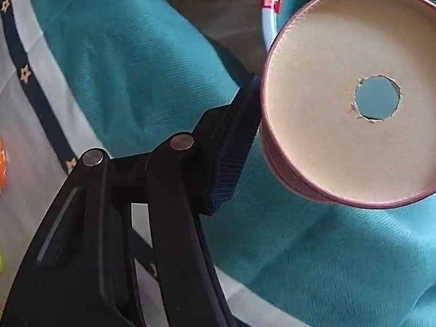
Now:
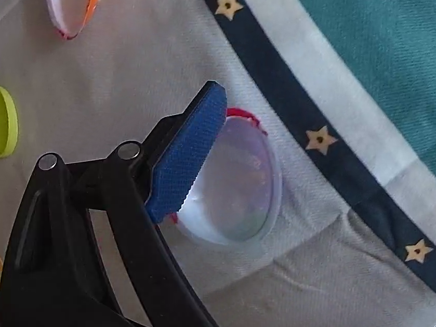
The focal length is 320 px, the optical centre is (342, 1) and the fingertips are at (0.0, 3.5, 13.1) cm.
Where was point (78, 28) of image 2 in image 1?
[0, 190]
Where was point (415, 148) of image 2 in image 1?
[240, 278]
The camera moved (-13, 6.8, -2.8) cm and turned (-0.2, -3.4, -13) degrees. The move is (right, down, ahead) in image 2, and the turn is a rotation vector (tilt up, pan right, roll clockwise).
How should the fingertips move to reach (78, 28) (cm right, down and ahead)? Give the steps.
Match in image 1: (0, 190)
Lens distortion: too large to triangulate
Estimated depth ≈ 14.0 cm
Right of the camera ≈ -15.4 cm
Down from the camera ≈ 1.6 cm
Offset = (right, down, depth) - fingertips = (-15.4, 1.6, 14.0) - (0.0, 3.5, 13.1) = (-15.4, -1.9, 0.9) cm
Would the fingertips close on that exact spot? no
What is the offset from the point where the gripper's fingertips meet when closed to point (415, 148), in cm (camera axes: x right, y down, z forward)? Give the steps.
Match in image 1: (240, 278)
Lens distortion: too large to triangulate
Estimated depth ≈ 16.1 cm
Right of the camera ≈ 4.1 cm
Down from the camera ≈ 8.1 cm
Offset = (right, down, depth) - fingertips = (4.1, 8.1, 16.1) - (0.0, 3.5, 13.1) = (4.1, 4.6, 3.0) cm
Would the fingertips close on that exact spot? no
